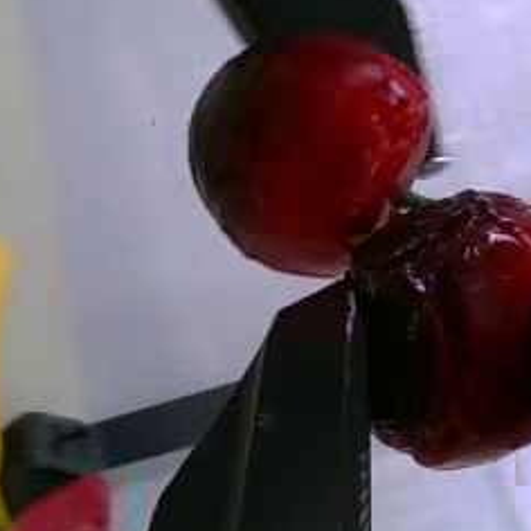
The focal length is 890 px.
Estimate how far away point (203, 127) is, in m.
0.10
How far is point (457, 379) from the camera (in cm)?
8.7
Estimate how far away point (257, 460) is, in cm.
6.7
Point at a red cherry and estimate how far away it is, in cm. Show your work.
Position in the image: (309, 131)
Endpoints: (235, 244), (369, 44)
Span in the image = sqrt((369 - 235)**2 + (244 - 44)**2) = 241 px
Actual span ~ 2.8 cm
Distance = focal length * actual span / span in the image = 890 * 2.8 / 241 = 10.3 cm
